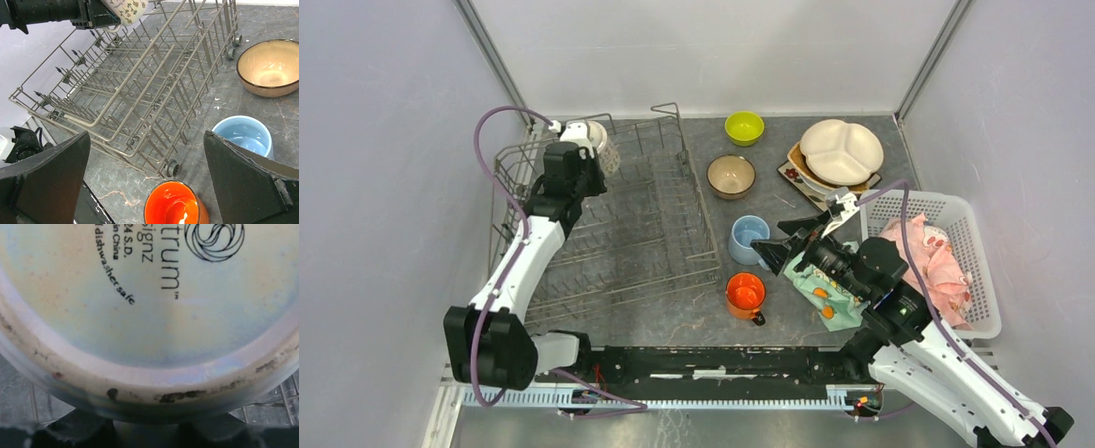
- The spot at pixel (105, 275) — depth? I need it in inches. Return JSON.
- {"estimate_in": 2.6}
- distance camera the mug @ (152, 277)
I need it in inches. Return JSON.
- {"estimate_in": 2.6}
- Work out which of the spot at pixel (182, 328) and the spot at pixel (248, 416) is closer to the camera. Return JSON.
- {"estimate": "spot at pixel (182, 328)"}
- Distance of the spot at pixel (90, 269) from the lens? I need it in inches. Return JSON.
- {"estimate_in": 2.6}
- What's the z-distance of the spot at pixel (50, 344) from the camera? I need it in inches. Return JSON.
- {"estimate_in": 2.4}
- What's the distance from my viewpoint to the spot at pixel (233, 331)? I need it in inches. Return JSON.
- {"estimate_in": 2.6}
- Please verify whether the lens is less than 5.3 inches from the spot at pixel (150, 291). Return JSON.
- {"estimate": true}
